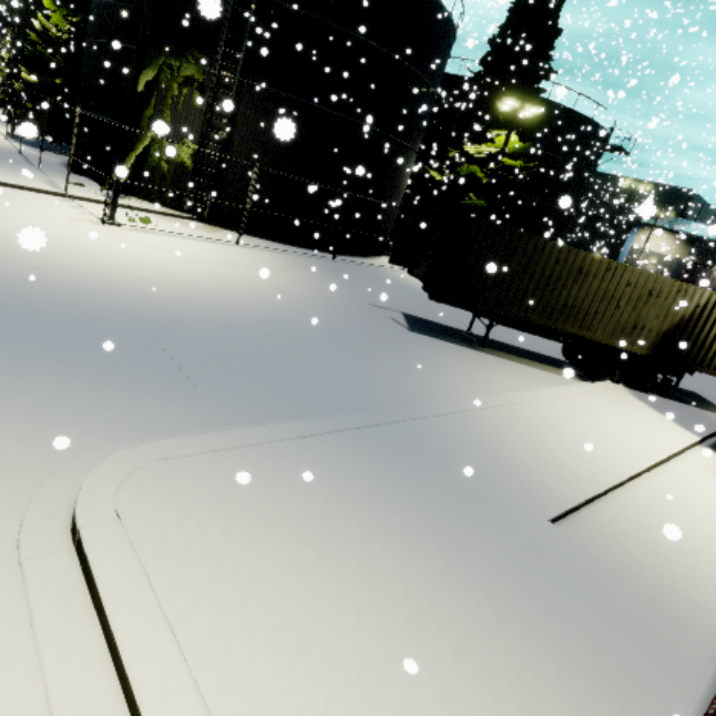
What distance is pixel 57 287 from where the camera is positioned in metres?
9.50

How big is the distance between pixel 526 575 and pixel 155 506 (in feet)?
13.1

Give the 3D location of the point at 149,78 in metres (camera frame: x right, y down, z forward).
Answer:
(-8.17, -10.93, 17.87)

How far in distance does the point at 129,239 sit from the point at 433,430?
1115 centimetres

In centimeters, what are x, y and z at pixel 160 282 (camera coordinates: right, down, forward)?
(-490, -188, 1177)

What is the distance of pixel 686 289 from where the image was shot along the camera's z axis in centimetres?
1477

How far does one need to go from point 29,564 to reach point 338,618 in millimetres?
2547

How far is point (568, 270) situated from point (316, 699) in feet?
44.4

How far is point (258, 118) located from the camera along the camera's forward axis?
1924cm

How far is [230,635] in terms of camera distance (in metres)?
3.86

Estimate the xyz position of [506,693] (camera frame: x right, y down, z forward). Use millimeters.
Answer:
(1169, 2645, 4244)

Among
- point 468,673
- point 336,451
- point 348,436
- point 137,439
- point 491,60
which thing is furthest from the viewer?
point 491,60

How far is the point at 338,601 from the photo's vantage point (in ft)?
14.7

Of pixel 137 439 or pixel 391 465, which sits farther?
pixel 391 465

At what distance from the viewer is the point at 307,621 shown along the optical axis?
4.21m

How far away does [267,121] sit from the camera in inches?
763

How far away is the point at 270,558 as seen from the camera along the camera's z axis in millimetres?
4660

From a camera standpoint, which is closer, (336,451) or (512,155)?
(336,451)

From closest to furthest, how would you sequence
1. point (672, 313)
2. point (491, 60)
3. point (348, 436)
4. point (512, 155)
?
point (348, 436) < point (672, 313) < point (491, 60) < point (512, 155)

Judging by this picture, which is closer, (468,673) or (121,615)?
(121,615)

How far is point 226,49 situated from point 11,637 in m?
20.2

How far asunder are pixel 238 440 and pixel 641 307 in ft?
44.2

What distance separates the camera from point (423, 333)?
15.2m
